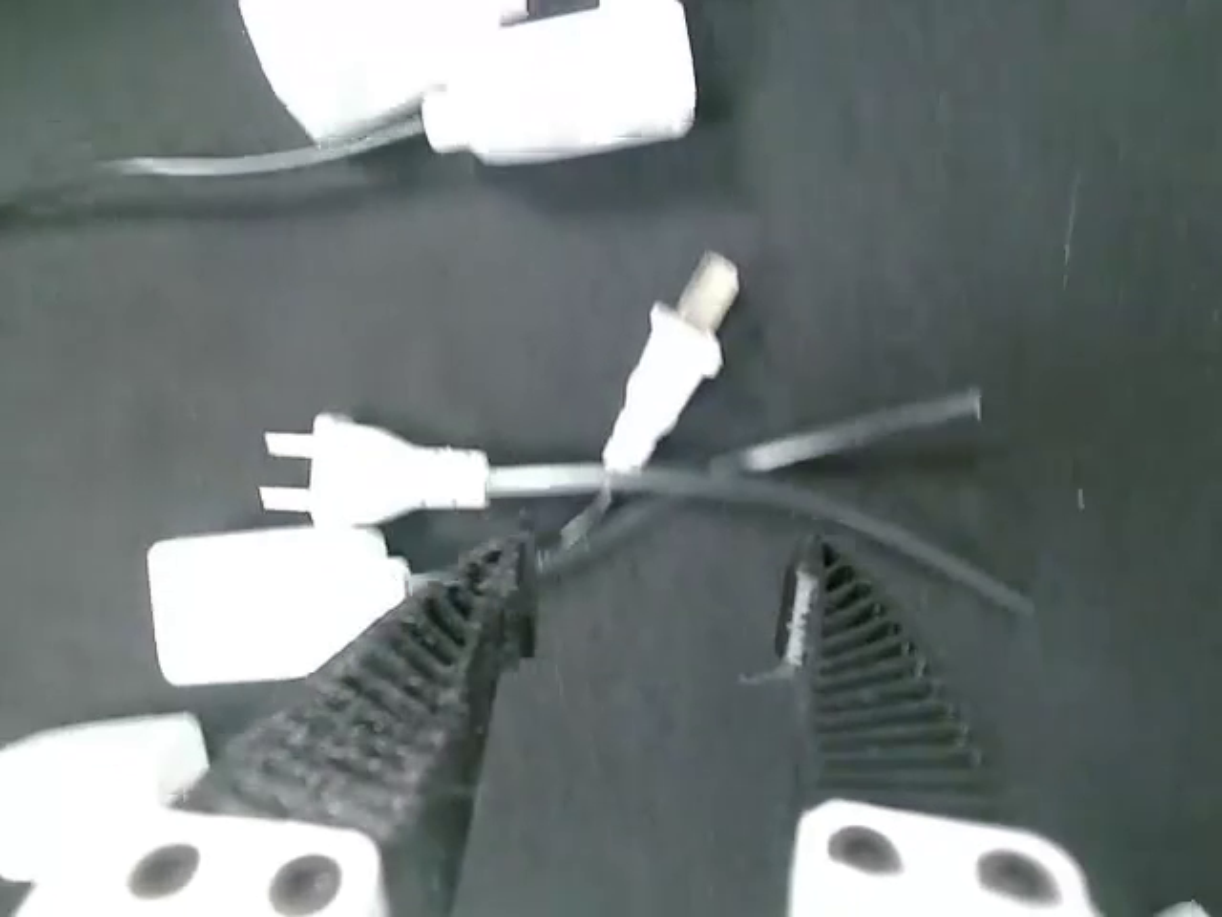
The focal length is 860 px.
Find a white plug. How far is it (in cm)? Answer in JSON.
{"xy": [373, 474], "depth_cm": 19.2}
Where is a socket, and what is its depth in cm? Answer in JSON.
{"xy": [268, 604], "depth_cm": 18.9}
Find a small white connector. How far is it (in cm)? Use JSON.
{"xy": [671, 354], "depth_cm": 18.3}
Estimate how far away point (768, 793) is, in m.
0.200
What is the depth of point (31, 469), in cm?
21.6
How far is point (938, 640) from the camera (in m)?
0.195
